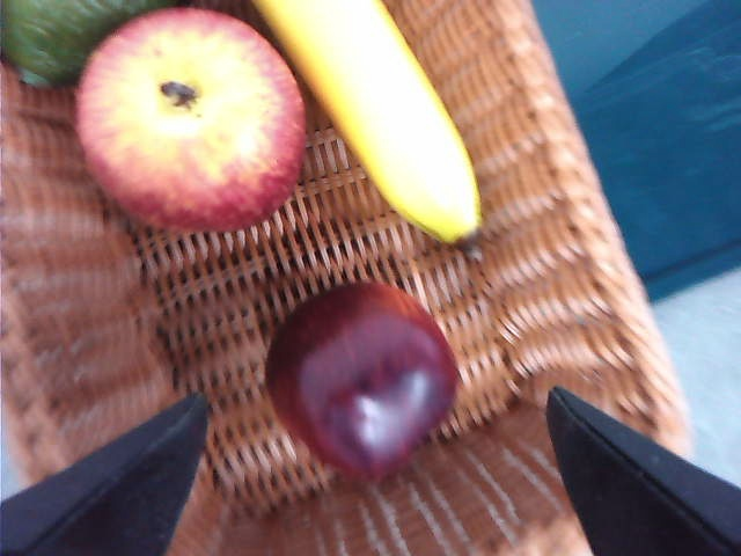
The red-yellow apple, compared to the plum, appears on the left side in the image.
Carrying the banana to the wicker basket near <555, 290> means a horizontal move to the right in the frame.
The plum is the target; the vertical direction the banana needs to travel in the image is down.
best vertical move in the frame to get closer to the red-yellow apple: up
